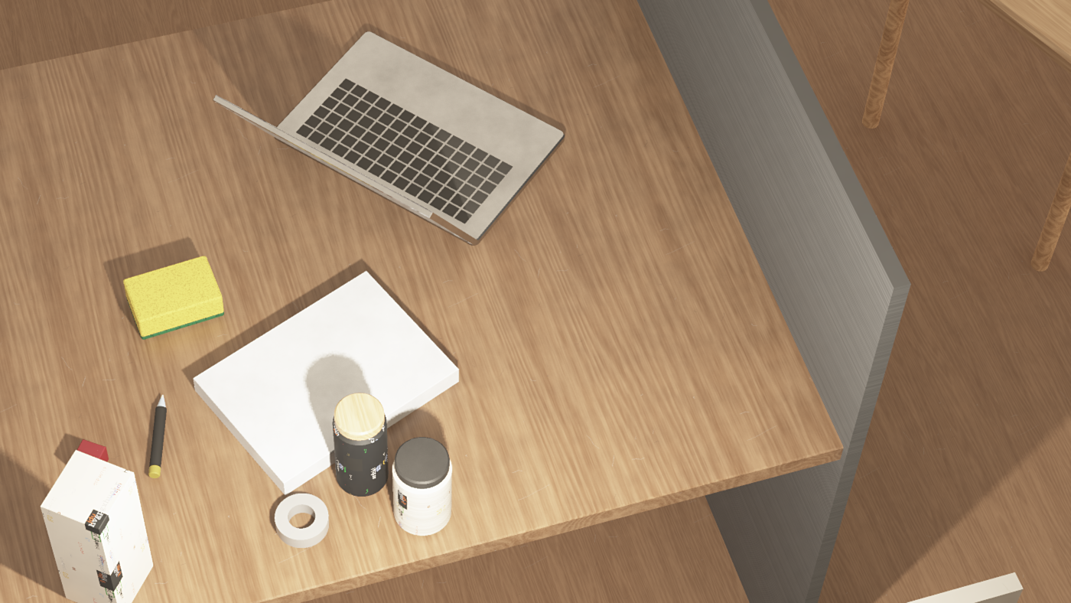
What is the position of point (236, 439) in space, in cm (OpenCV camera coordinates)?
(-35.4, 16.3, 270.0)

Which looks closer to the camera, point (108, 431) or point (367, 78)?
point (108, 431)

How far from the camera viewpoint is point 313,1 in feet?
12.903

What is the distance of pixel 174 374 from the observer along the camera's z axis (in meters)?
2.749

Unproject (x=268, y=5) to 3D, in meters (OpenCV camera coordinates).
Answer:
(-0.459, -0.508, 3.923)

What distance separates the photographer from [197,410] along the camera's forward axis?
8.928 feet

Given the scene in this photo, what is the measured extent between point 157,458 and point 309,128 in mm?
524

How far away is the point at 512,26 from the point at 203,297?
615 mm

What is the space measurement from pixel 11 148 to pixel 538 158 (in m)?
0.679

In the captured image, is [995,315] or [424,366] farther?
[995,315]

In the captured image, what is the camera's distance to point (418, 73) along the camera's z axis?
3.021m

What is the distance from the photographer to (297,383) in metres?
2.714

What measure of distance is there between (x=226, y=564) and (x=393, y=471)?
8.86 inches

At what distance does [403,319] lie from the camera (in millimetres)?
2773

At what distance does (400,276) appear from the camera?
9.333 ft

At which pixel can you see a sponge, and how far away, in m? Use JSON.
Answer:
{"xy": [174, 297], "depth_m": 2.766}

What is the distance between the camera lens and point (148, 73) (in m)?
3.020

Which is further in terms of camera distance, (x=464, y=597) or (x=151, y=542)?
(x=464, y=597)
